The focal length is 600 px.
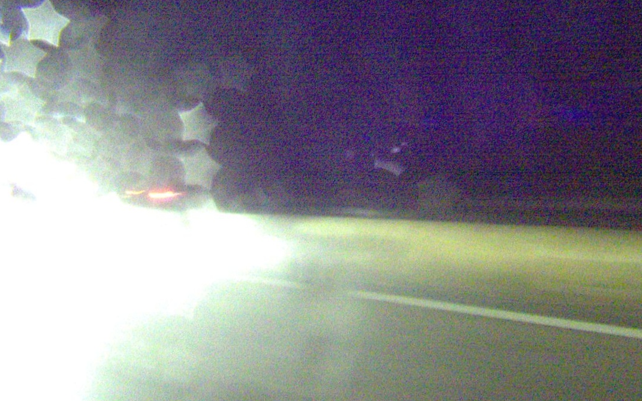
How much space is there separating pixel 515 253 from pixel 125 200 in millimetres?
8742

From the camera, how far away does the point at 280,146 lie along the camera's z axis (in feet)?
218

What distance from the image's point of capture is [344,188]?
62611 mm

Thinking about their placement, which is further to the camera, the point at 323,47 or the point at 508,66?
the point at 508,66

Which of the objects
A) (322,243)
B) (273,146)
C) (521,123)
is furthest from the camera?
(273,146)

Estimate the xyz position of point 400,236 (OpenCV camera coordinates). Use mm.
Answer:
(972, 430, 7846)

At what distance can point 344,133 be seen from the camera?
2464 inches

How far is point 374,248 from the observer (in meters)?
7.99

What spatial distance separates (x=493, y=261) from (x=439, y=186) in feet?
184

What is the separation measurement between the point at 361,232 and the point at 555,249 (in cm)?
229

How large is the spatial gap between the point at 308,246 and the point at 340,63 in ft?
182

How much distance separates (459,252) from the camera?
7.40 metres

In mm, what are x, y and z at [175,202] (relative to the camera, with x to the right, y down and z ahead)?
(-3472, 71, 13940)

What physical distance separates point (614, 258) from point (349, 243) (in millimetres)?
3006

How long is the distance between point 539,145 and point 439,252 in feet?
113

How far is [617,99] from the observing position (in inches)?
1765

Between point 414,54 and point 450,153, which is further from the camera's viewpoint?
point 450,153

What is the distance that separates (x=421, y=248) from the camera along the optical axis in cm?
766

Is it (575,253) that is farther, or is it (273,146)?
(273,146)

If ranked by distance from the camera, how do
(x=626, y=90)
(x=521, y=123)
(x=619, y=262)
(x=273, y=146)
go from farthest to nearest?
(x=273, y=146) > (x=626, y=90) > (x=521, y=123) > (x=619, y=262)

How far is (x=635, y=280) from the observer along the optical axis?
21.2 ft

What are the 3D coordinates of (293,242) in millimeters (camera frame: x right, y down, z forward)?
(-413, 581, 8659)

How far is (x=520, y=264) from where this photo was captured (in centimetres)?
705
